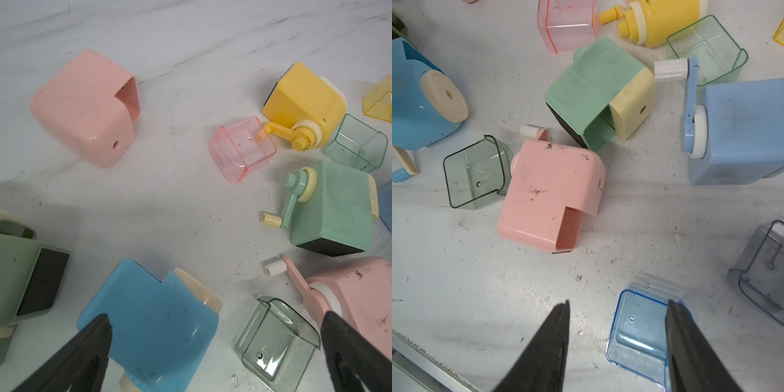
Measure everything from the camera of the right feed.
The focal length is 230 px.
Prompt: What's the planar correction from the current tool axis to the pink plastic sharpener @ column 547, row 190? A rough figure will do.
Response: left by 55 mm, up by 4 mm

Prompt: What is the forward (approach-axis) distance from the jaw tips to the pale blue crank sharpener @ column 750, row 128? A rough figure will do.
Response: 82 mm

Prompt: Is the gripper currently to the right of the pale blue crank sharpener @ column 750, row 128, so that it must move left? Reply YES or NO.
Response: NO

